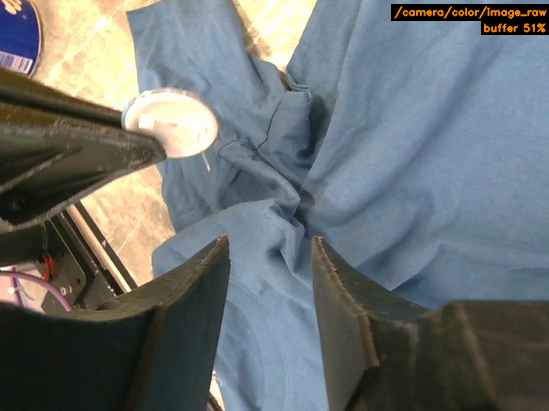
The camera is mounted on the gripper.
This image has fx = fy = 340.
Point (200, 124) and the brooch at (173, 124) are 1.3 cm apart.
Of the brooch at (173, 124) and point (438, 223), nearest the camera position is the brooch at (173, 124).
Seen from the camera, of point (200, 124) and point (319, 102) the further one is point (319, 102).
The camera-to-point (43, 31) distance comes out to 40.0 cm.
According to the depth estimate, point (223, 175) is 28.1 cm from the camera.
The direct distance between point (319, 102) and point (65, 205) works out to 17.2 cm.
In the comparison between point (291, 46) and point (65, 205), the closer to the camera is point (65, 205).
